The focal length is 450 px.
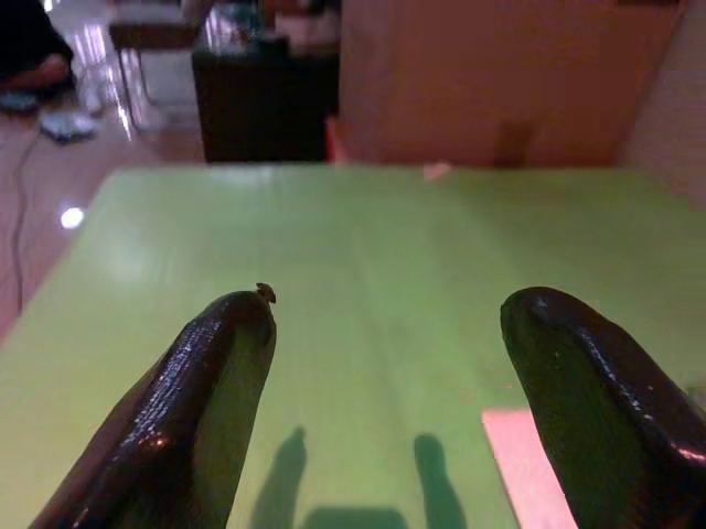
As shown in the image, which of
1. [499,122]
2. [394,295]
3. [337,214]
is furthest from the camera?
[499,122]

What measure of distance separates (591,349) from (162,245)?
13.62 inches

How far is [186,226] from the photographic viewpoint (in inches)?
14.95

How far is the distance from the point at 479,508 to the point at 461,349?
0.339 feet

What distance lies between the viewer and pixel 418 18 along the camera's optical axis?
0.439 m

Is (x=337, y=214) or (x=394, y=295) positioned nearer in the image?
(x=394, y=295)

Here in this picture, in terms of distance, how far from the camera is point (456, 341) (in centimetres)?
30.6

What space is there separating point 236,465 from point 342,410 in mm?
179

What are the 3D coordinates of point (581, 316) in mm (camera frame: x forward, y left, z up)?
(79, -40, -9)

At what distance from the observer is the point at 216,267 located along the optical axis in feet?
1.120

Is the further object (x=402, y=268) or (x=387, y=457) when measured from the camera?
(x=402, y=268)

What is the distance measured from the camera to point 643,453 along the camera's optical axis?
59 millimetres

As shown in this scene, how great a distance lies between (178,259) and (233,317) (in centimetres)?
28.7

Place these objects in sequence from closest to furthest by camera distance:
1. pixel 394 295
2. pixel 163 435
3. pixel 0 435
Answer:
pixel 163 435
pixel 0 435
pixel 394 295

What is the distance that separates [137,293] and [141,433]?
0.282 m

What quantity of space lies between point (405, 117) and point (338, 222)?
6.76 inches

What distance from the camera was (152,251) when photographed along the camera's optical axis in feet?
1.143

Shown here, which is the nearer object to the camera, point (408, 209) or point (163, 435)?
point (163, 435)

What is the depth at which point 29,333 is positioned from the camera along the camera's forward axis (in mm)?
274

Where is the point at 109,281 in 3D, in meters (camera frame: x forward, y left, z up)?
(0.318, 0.176, -0.011)

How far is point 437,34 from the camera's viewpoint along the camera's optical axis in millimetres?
452

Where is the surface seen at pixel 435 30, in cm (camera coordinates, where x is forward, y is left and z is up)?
(44.8, -7.8, 23.7)

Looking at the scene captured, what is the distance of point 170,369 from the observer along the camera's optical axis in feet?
0.221
